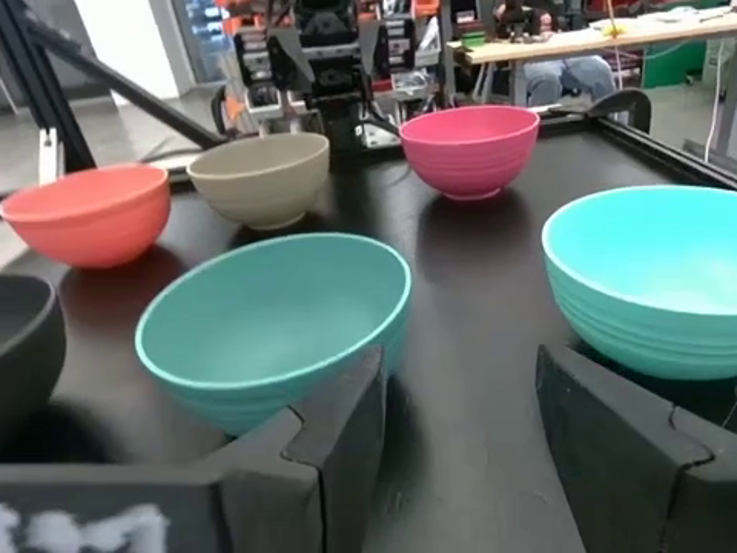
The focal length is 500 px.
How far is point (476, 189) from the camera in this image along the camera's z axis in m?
0.50

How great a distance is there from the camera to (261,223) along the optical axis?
0.53 metres

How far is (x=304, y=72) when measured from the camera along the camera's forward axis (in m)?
0.47

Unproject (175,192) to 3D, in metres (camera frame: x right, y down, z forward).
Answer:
(-0.265, -0.116, 0.710)

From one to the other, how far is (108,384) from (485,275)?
286 millimetres

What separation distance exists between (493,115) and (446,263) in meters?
0.24

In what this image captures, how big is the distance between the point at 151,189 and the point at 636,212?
1.401 ft

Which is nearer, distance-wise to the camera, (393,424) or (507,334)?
(393,424)

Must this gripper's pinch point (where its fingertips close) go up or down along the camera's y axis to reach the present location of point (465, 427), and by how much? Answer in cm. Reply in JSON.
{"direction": "down", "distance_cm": 6.4}

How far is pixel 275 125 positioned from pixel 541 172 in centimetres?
193.9

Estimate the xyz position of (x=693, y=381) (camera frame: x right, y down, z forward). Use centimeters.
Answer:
(18.4, 6.0, 26.1)

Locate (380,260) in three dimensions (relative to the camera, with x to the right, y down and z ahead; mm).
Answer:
(8, -10, 310)

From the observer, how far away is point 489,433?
0.26m

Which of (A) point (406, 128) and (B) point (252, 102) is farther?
(B) point (252, 102)

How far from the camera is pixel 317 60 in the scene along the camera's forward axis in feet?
1.76

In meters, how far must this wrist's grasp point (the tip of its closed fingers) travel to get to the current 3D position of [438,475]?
0.16

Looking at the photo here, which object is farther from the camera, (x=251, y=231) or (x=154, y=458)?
(x=251, y=231)

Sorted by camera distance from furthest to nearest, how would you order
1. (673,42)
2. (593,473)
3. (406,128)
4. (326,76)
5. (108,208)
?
(673,42) > (326,76) > (406,128) > (108,208) > (593,473)

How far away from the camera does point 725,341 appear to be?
0.21 m

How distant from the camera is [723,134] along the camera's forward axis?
2.52 m

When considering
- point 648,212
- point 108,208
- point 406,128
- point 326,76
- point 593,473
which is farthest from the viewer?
point 326,76

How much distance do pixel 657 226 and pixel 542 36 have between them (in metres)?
2.32

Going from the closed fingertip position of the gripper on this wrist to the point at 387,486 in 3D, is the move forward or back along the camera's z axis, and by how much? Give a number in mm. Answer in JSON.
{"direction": "forward", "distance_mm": 135}

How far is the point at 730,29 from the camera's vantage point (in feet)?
6.38

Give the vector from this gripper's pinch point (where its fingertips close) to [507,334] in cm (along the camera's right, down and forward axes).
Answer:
(7.4, 2.0, 21.9)

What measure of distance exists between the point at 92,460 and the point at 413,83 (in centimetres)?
217.6

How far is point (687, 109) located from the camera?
3330mm
